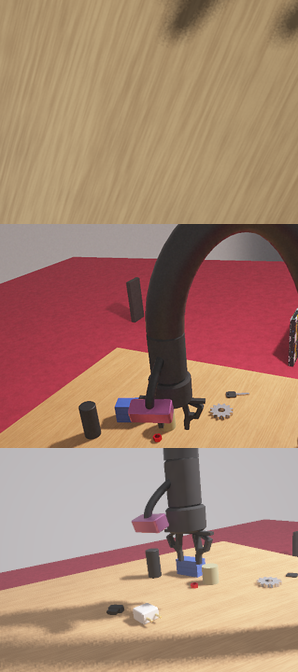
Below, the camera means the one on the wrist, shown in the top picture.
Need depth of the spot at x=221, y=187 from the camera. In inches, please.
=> Around 7.0 inches.
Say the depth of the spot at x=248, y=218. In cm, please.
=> Around 18.3 centimeters.
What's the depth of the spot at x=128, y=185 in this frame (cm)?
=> Around 17.4 centimeters.
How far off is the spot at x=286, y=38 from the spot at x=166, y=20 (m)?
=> Around 0.055 meters.
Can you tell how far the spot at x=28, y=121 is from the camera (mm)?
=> Around 162 millimeters.
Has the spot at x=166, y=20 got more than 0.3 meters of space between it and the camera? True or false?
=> False.
